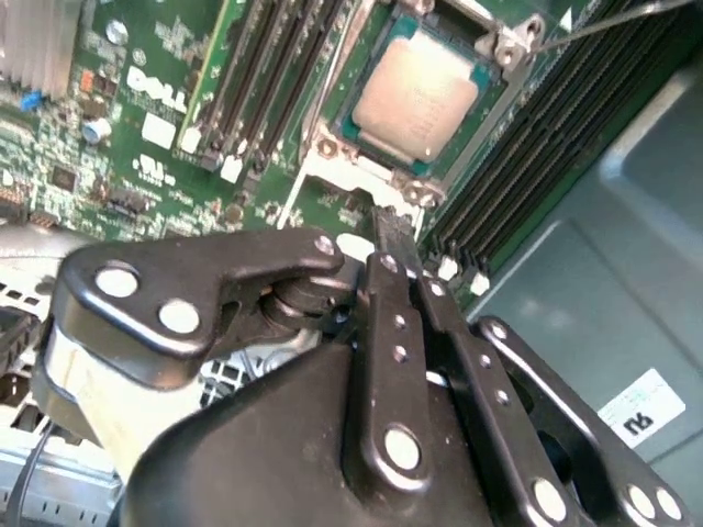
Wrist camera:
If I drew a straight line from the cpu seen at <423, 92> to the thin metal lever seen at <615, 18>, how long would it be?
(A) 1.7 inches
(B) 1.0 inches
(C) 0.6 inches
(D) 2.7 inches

(D)

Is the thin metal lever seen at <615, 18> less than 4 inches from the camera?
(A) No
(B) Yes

(A)

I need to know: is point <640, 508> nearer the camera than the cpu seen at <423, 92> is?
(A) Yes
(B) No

(A)

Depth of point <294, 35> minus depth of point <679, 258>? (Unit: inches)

1.0 inches.

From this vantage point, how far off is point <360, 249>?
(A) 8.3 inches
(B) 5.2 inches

(B)

